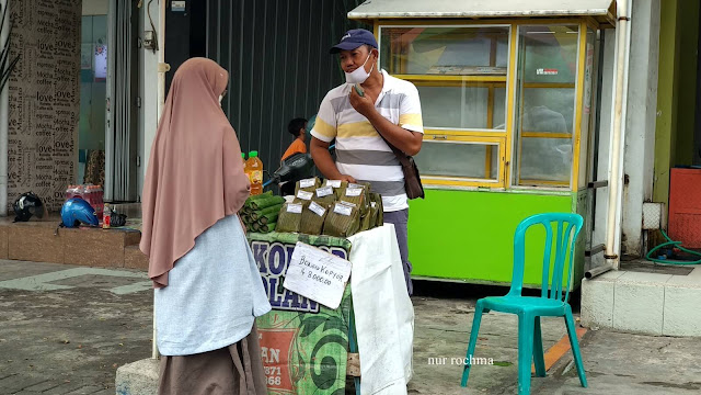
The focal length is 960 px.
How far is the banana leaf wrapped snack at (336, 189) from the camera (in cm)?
484.0
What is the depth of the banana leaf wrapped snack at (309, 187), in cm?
488.3
